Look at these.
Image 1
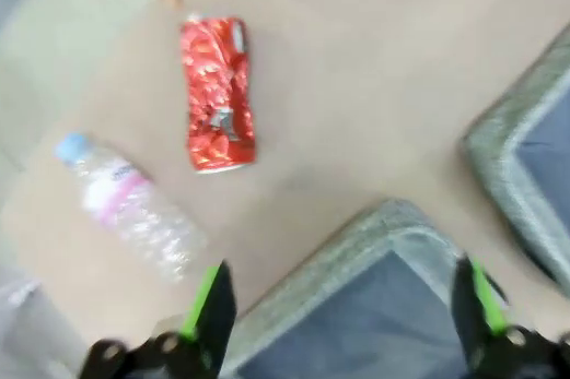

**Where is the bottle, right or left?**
Left.

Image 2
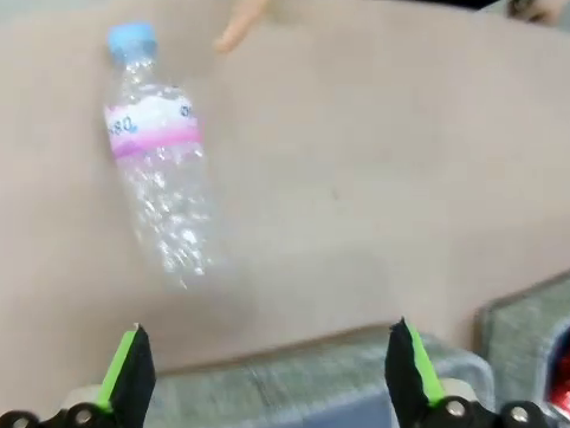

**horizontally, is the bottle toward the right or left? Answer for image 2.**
Left.

